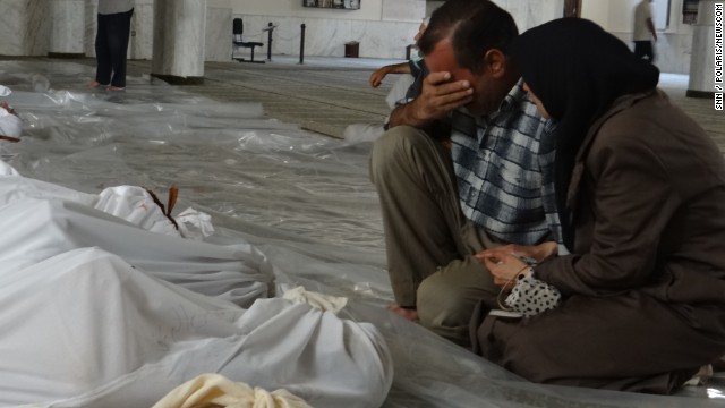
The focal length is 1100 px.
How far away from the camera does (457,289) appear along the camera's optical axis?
2.98 m

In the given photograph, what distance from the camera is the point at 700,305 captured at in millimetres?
2602

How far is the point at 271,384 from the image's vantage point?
2223mm

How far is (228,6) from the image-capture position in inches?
803

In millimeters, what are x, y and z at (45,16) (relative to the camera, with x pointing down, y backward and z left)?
(-3057, -17859, 5162)

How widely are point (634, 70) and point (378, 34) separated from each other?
81.1 ft

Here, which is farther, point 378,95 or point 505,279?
point 378,95

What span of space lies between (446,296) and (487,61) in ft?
2.13

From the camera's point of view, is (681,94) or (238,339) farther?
(681,94)

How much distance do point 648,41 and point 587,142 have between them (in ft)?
47.9

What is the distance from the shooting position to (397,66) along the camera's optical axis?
217 inches

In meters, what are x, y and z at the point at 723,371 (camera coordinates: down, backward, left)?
(0.44, -2.92, -0.96)

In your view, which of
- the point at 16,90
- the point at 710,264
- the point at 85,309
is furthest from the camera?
the point at 16,90

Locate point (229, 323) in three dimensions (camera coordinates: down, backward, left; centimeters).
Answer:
(25, -232, 28)

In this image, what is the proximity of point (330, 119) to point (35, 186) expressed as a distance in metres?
6.47

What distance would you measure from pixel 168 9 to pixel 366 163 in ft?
23.5

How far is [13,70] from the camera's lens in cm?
1250

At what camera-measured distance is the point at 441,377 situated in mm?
2693

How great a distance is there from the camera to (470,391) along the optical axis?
2611 mm

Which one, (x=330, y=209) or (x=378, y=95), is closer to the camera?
(x=330, y=209)

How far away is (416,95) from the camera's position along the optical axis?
3457 millimetres

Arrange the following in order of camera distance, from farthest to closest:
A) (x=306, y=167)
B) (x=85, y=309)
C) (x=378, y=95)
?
(x=378, y=95) → (x=306, y=167) → (x=85, y=309)

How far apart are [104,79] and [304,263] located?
25.8 ft
